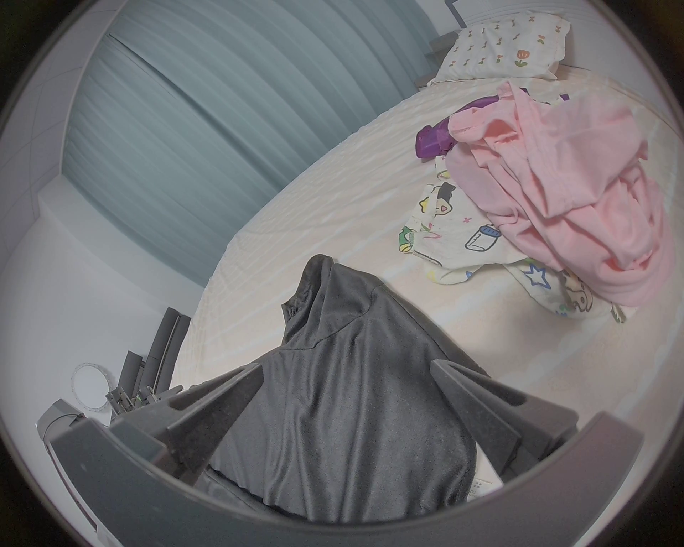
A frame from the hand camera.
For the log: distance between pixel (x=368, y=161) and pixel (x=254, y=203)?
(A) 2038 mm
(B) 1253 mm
(B) 1253 mm
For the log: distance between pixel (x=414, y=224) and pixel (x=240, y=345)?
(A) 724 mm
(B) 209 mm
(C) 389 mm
(C) 389 mm
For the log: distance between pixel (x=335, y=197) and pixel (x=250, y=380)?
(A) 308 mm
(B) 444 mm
(B) 444 mm
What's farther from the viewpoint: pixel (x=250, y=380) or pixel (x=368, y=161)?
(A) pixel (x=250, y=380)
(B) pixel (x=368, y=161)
(B) pixel (x=368, y=161)
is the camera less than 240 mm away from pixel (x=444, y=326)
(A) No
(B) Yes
(B) Yes
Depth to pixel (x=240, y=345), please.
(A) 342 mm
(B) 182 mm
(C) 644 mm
(A) 342 mm
